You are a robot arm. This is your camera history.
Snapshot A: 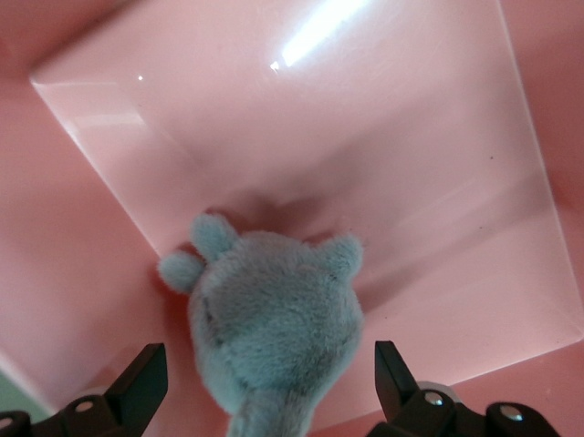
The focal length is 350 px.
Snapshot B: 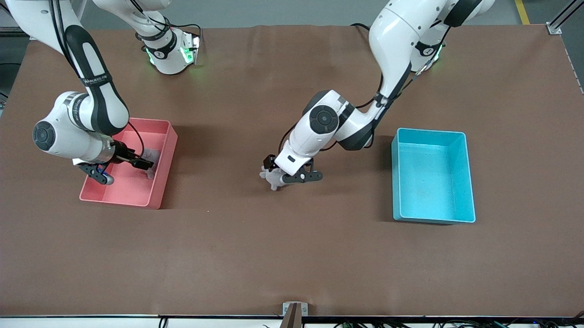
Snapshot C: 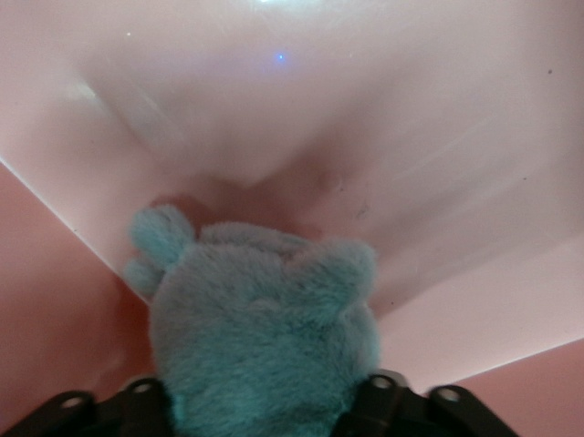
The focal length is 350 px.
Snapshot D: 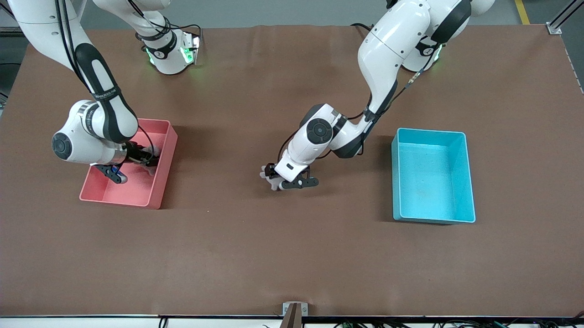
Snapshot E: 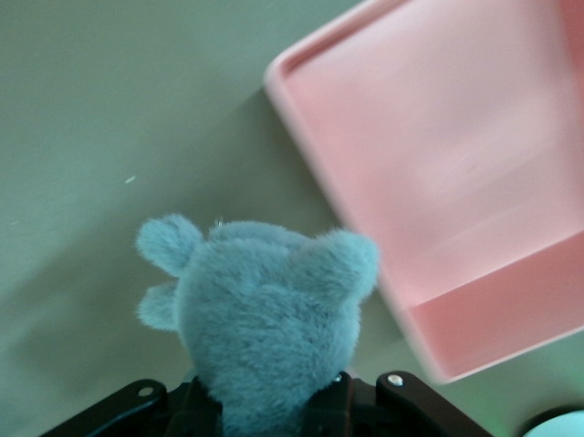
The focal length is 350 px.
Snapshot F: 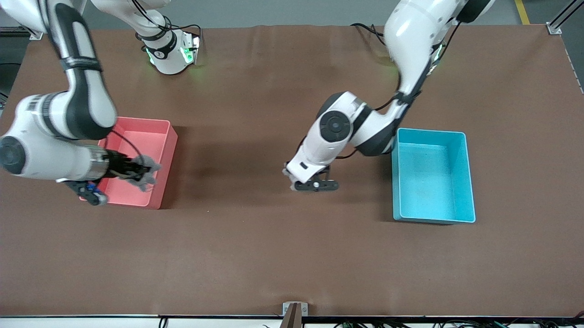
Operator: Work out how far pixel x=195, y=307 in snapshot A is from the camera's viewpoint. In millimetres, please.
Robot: Estimated at 171 millimeters.
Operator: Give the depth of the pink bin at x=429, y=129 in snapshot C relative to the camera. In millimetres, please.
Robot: It's about 132 millimeters away.
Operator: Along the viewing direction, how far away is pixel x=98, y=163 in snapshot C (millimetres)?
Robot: Approximately 138 millimeters.
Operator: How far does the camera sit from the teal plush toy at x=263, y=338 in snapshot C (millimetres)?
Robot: 113 millimeters from the camera.
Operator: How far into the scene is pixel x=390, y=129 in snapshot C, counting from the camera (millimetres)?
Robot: Around 132 millimeters.
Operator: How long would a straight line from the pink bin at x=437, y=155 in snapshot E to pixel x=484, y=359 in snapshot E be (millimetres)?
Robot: 199 millimeters or so.
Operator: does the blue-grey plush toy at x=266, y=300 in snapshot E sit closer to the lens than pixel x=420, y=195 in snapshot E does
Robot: yes
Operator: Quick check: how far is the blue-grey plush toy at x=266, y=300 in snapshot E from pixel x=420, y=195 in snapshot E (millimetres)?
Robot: Roughly 293 millimeters.
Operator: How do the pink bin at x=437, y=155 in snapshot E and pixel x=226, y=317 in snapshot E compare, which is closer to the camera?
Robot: Pixel x=226, y=317 in snapshot E, by the look of it.
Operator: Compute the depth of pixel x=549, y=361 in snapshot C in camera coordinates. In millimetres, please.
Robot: It's 188 millimeters away.
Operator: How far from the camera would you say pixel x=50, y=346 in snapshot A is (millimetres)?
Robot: Estimated at 141 millimeters.
